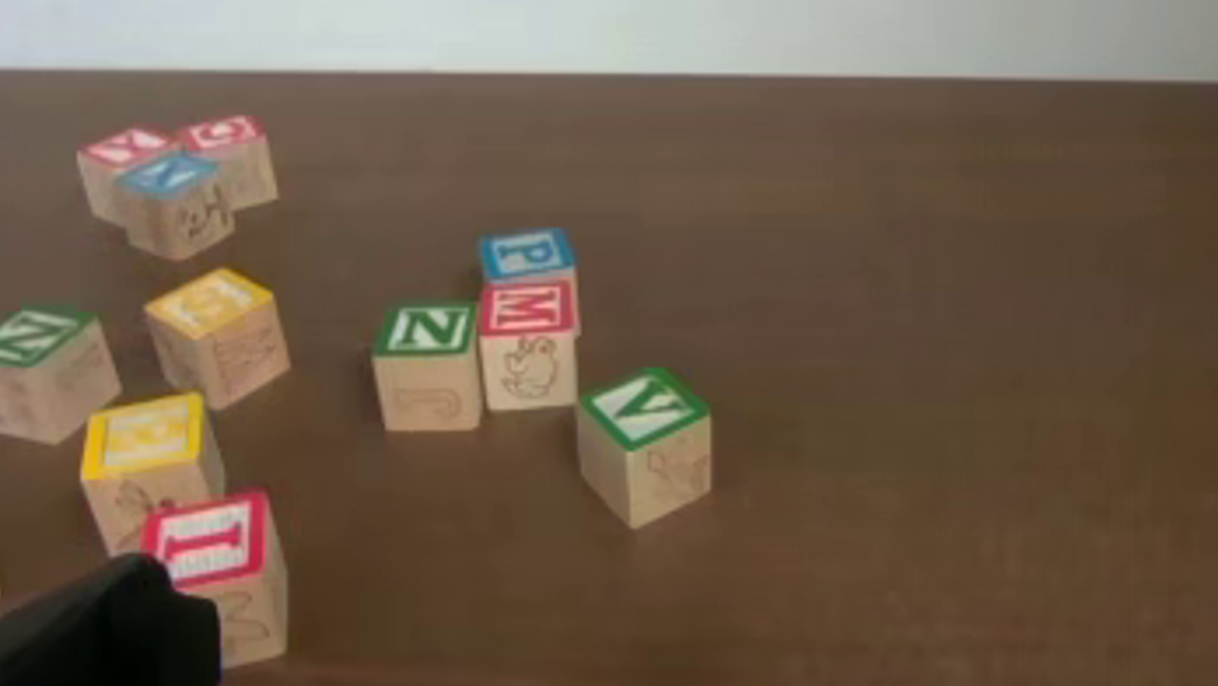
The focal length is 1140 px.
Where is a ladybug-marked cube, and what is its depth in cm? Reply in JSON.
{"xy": [36, 369], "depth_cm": 34.7}
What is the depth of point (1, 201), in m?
0.496
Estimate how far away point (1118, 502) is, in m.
0.346
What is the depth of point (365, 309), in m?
0.428
